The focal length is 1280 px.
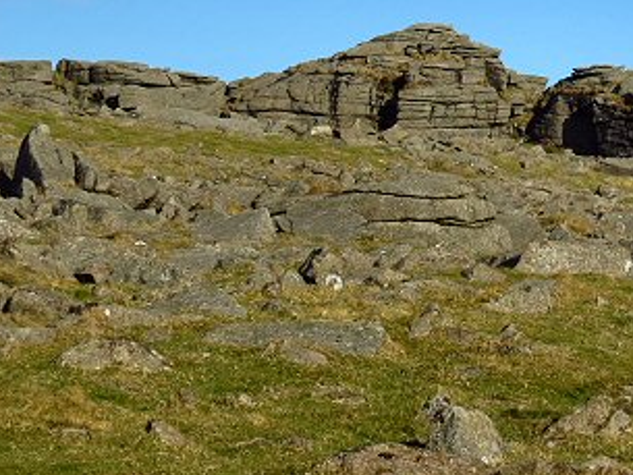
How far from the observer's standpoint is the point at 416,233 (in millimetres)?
55834

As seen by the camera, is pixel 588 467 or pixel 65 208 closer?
pixel 588 467

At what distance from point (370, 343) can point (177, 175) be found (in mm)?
37698

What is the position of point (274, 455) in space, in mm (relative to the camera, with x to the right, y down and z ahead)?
(-866, 4562, 27018)

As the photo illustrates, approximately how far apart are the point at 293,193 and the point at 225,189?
3.53m

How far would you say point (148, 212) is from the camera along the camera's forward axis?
191ft

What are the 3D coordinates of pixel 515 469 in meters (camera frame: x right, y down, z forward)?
(4.04, 4.71, 26.07)

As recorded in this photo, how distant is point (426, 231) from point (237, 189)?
13336mm

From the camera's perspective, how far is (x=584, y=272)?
164 ft

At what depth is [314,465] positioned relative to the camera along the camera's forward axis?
84.3 feet

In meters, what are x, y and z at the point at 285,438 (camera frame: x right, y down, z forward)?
(-0.68, 4.41, 28.23)

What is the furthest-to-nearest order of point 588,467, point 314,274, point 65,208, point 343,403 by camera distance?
1. point 65,208
2. point 314,274
3. point 343,403
4. point 588,467

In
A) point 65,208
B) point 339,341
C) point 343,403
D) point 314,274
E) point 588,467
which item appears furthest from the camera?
point 65,208

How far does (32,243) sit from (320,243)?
1222cm

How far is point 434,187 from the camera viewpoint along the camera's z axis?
58.6 meters

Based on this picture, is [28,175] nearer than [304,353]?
No

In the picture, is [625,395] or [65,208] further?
[65,208]

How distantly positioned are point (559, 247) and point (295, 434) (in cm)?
2440

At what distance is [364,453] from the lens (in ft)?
85.6

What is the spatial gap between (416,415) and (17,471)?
9754mm

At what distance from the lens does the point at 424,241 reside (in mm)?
55091

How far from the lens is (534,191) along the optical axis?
250 ft

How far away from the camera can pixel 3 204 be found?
5713cm
